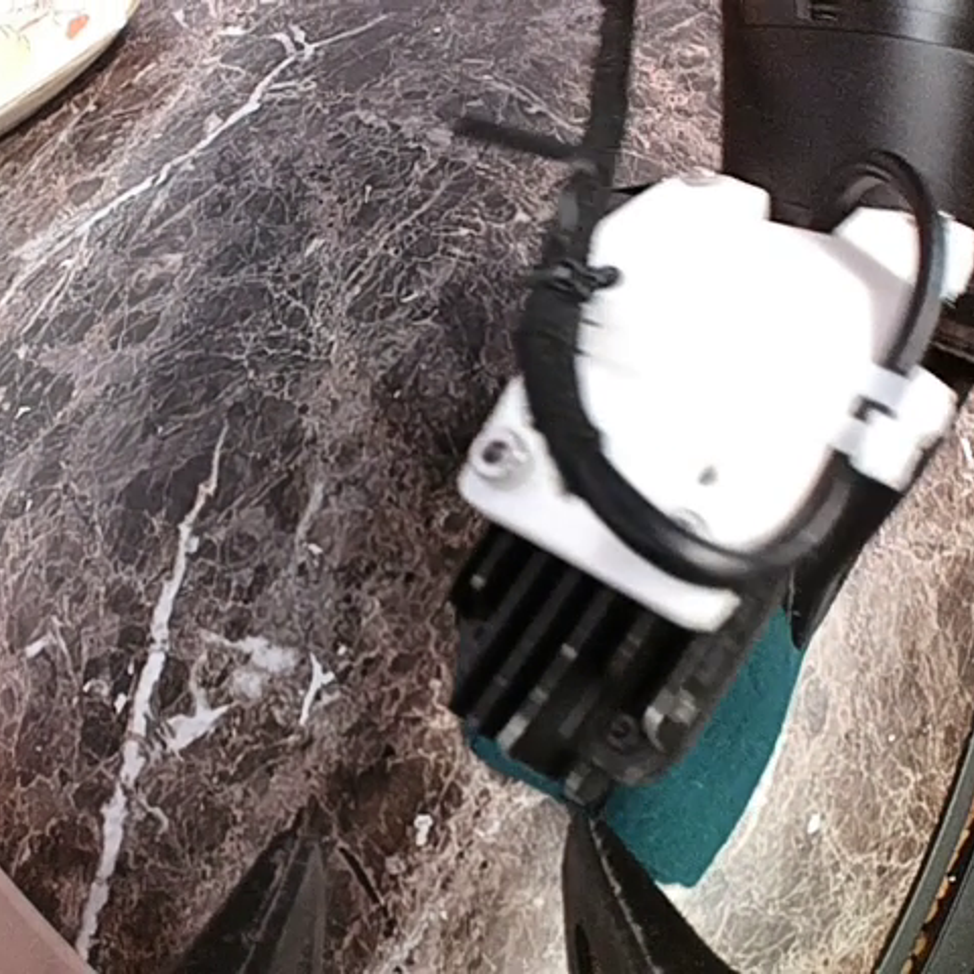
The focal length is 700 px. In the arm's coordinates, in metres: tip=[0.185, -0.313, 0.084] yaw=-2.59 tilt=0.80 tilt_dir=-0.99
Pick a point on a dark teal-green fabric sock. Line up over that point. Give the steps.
Dark teal-green fabric sock: pixel (676, 822)
Spot straight below the gripper: (451, 812)
Offset right in the image: about 0.050 m
Offset up in the image: about -0.004 m
Image right, in the arm's axes = (cos(yaw), sin(yaw)) = (cos(-2.59), sin(-2.59)) = (-0.852, -0.524)
Image up, in the arm's axes = (-sin(yaw), cos(yaw)) = (0.524, -0.852)
Move = offset right * image right + offset up * image up = 0.050 * (-0.852, -0.524) + (-0.004) * (0.524, -0.852) = (-0.045, -0.023) m
Target = tip + move = (0.185, -0.313) + (-0.045, -0.023) = (0.140, -0.336) m
Length of the move = sqrt((-0.045)^2 + (-0.023)^2) = 0.051 m
Lined up before moving (within 0.02 m)? 0.051 >= 0.02, so no
